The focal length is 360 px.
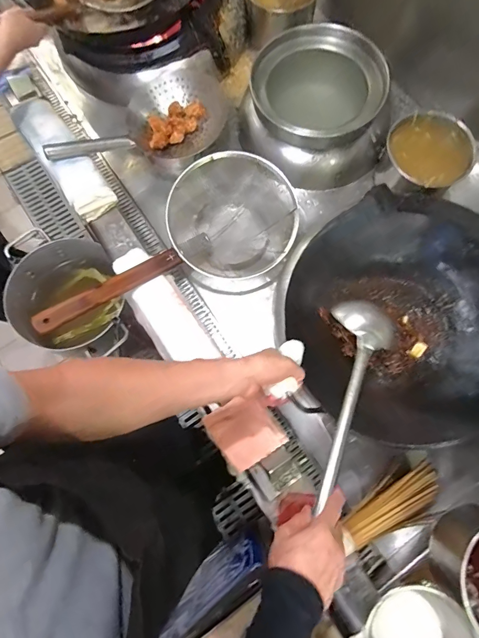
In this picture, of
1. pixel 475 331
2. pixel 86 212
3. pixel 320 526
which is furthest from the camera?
pixel 86 212

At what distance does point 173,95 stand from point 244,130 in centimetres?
20.0

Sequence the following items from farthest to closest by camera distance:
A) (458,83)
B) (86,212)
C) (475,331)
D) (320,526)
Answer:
(458,83) > (86,212) > (475,331) > (320,526)

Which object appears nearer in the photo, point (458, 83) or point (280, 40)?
point (280, 40)

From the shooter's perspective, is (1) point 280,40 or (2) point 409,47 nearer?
(1) point 280,40

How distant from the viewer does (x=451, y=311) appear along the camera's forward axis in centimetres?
72.8

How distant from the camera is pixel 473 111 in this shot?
3.231 feet

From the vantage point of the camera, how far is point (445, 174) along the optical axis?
31.09 inches

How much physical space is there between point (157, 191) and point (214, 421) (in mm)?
639

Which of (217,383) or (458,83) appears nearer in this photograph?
(217,383)

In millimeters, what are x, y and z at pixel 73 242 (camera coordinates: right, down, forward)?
(-464, -213, 1011)

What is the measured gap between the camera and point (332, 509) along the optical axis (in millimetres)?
493

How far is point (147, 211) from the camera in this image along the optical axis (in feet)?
3.306

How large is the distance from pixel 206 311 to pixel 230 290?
0.253ft

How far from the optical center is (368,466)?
763mm

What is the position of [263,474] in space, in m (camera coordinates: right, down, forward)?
(0.044, 0.289, 0.673)

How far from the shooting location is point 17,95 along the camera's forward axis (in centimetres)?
87.5

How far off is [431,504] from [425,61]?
1.123 m

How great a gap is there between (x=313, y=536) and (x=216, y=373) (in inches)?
9.32

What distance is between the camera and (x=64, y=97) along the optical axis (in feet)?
3.365

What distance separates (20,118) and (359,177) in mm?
805

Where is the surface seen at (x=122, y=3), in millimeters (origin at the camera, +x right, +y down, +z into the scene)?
(-296, -798, 916)

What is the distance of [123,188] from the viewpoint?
0.976 metres
